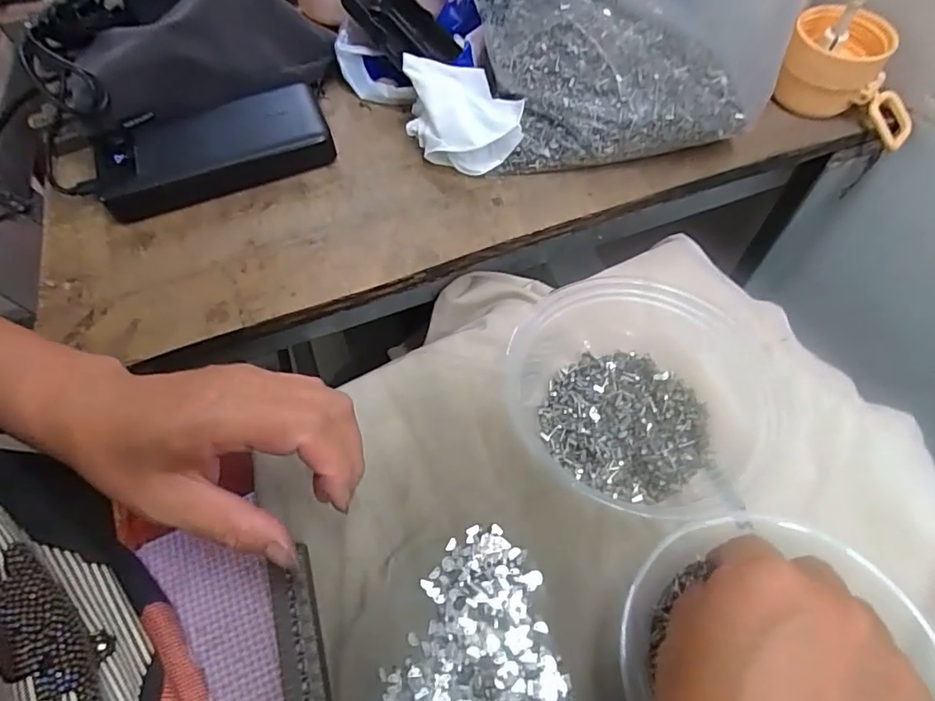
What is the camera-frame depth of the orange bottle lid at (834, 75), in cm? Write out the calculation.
Edge pixels: (884, 18), (884, 147)
True size across the view ≈ 9.1 cm
Size in pixels = 147 - 18 = 129 px
Focal length ≈ 540 px
Depth = focal length * true size / size in pixels = 540 * 9.1 / 129 = 38.1 cm
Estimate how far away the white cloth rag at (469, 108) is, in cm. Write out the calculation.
Edge pixels: (405, 127), (521, 127)
True size across the view ≈ 8.1 cm
Size in pixels = 521 - 405 = 116 px
Depth = focal length * true size / size in pixels = 540 * 8.1 / 116 = 37.7 cm
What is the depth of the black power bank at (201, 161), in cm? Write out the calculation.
Edge pixels: (96, 187), (326, 120)
True size across the view ≈ 16.9 cm
Size in pixels = sqrt((326 - 96)^2 + (187 - 120)^2) = 240 px
Depth = focal length * true size / size in pixels = 540 * 16.9 / 240 = 38.0 cm
